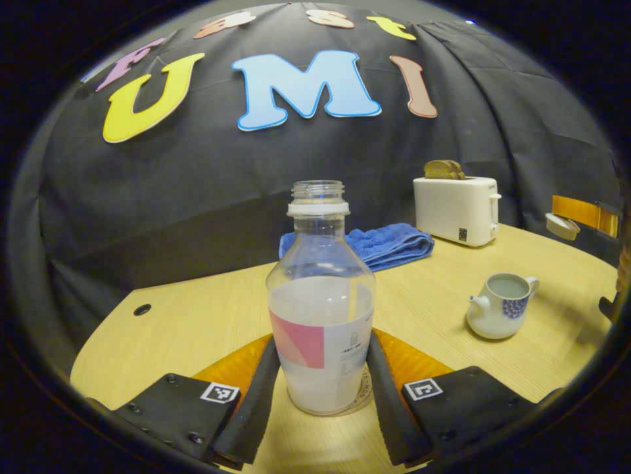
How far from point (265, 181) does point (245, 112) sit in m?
0.20

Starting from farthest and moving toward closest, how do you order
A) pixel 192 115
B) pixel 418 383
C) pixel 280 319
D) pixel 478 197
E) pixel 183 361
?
1. pixel 192 115
2. pixel 478 197
3. pixel 183 361
4. pixel 280 319
5. pixel 418 383

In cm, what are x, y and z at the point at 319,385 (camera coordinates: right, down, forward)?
(0.2, 10.2, 9.7)

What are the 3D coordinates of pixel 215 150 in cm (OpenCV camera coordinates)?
(-23.4, -23.0, 41.1)

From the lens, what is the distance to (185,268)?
1.592ft

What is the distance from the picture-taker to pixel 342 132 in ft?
1.49

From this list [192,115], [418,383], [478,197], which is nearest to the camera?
[418,383]

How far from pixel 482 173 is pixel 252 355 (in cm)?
87.3

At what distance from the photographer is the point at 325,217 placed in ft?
0.32

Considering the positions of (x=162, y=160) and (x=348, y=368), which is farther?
(x=162, y=160)

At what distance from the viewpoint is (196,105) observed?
36.4cm

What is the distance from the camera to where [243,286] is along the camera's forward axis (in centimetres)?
41.9

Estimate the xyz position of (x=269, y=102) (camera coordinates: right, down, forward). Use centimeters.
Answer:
(-11.3, -36.6, 39.7)

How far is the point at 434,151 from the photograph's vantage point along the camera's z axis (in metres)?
0.51

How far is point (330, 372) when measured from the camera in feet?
0.31

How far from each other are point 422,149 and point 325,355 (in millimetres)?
617

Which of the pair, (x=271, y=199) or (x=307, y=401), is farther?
(x=271, y=199)

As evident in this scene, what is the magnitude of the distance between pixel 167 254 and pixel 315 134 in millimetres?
514

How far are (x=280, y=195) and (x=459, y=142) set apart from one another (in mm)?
626

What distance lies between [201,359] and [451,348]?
317 mm

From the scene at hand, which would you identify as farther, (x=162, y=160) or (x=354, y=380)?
(x=162, y=160)

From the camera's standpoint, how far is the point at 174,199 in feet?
1.39

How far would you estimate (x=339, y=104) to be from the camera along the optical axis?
1.405 ft
